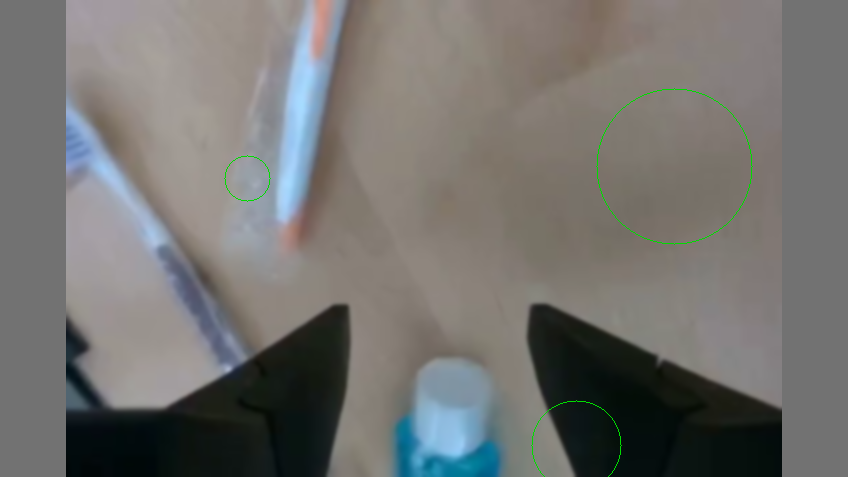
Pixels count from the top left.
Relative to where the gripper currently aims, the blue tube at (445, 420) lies zero inches to the right and two inches down.
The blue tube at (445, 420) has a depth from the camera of six inches.
